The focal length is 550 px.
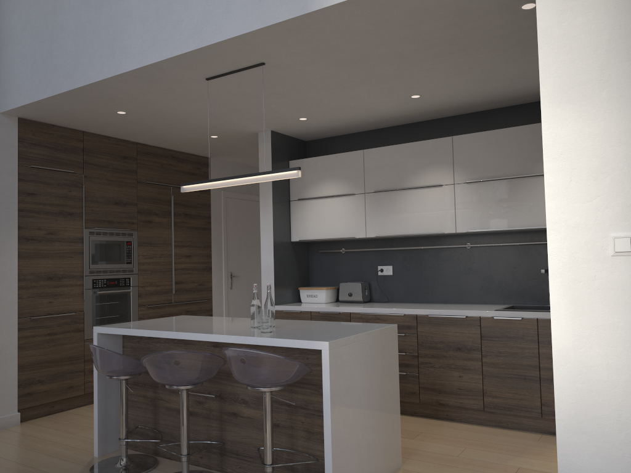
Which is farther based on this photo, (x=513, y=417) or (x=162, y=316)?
(x=162, y=316)

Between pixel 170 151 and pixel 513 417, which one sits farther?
pixel 170 151

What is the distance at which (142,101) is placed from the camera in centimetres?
416

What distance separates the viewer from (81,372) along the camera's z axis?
4869 millimetres

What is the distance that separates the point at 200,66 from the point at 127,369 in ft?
6.32

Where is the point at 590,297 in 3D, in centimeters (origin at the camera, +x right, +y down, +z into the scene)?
(102, 23, 203)

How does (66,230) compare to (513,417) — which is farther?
(66,230)

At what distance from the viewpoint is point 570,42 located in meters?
2.10

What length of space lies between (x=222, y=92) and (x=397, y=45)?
1397mm

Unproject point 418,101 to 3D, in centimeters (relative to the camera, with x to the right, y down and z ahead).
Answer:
(82, -108, 435)

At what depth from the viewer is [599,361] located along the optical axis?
2011mm

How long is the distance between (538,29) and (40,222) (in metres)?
4.10

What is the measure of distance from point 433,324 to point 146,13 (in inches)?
118

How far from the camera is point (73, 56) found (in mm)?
3848

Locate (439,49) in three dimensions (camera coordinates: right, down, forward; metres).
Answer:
(0.75, -1.13, 3.29)

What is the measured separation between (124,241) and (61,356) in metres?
4.28

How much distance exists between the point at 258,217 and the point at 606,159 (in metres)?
5.38

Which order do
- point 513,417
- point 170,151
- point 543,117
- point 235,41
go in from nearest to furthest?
point 543,117, point 235,41, point 513,417, point 170,151

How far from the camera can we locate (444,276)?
4.82m

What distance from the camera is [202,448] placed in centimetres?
335

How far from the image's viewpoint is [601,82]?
2.04 metres

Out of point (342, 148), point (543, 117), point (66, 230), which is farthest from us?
point (342, 148)

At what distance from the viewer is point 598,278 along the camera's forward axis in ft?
6.64
